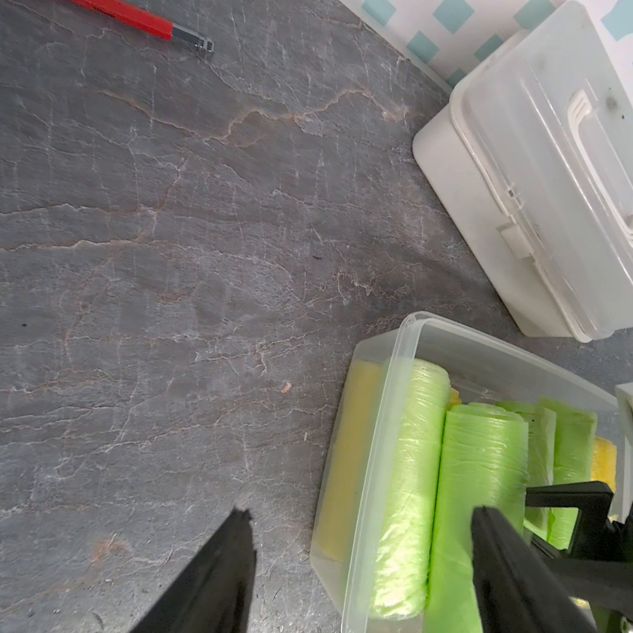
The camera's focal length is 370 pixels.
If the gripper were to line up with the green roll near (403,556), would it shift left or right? Right
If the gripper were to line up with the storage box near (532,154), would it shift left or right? Right
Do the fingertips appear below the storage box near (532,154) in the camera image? Yes
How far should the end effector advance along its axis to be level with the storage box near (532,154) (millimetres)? Approximately 261 millimetres
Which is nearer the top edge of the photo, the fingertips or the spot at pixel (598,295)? The spot at pixel (598,295)
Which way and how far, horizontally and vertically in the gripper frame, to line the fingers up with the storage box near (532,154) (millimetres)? 140 millimetres to the right and 67 millimetres up
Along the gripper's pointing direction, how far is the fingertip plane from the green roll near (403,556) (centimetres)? Approximately 7.2 centimetres
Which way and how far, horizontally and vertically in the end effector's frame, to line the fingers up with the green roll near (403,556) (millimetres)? 26 millimetres to the right and 119 millimetres down
